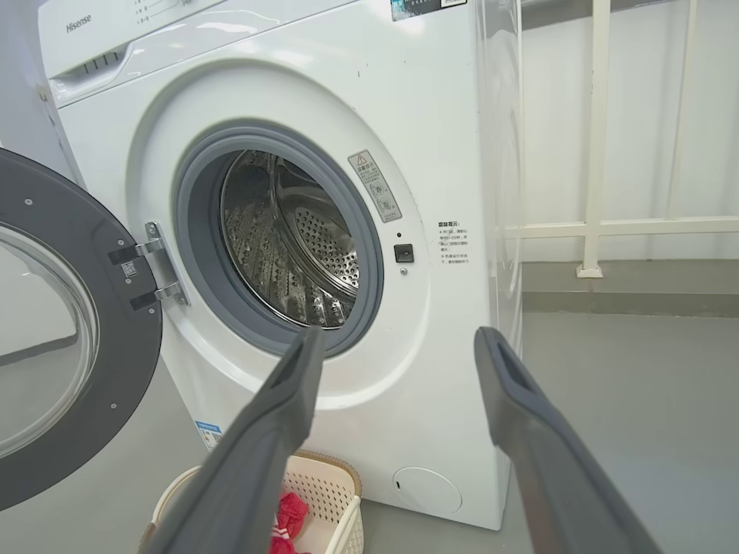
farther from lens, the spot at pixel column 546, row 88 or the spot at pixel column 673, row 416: The spot at pixel column 546, row 88.
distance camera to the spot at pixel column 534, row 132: 38.9 inches.
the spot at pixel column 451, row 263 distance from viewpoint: 15.0 inches.
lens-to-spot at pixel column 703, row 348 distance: 32.2 inches.
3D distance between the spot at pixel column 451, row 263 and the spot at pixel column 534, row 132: 31.5 inches.
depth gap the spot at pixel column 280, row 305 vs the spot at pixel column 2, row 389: 9.1 inches.
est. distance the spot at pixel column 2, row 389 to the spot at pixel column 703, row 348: 49.3 inches.
